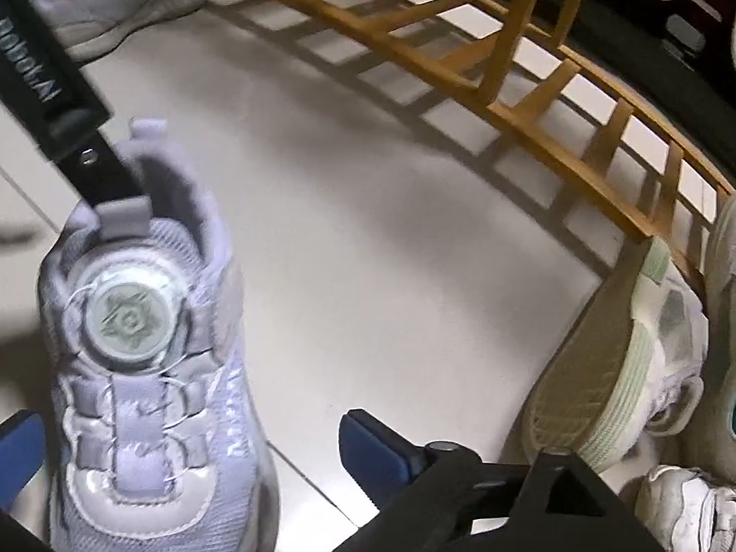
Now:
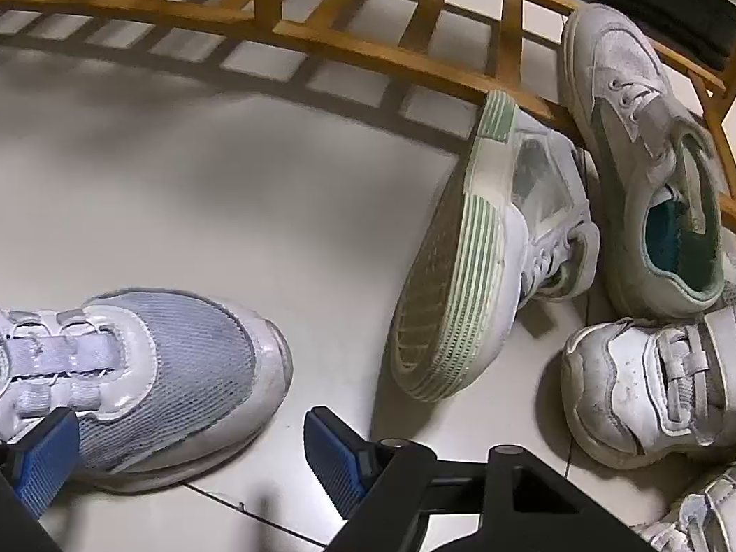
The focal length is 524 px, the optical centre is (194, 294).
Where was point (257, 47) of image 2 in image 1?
[459, 111]
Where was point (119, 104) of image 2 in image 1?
[324, 114]
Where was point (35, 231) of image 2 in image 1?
[225, 203]
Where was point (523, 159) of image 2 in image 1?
[668, 305]
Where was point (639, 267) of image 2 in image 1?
[721, 429]
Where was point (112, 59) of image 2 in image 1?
[320, 68]
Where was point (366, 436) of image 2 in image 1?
hidden
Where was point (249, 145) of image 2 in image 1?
[436, 201]
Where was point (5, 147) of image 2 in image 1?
[204, 110]
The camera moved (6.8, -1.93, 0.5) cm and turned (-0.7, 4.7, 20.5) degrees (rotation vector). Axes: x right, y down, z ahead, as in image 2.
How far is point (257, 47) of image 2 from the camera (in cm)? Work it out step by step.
In image 1: (459, 111)
Lens distortion: too large to triangulate
Estimated depth ≈ 38.8 cm
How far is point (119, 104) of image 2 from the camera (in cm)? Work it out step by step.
In image 1: (324, 114)
Lens distortion: too large to triangulate
Estimated depth ≈ 36.2 cm
